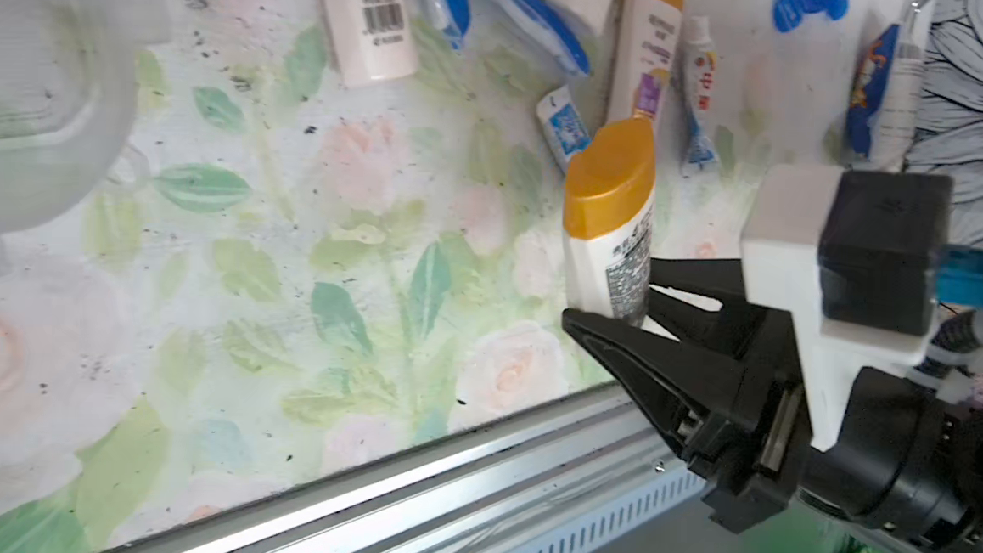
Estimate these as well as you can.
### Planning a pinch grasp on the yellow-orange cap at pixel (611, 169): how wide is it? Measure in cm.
3.0

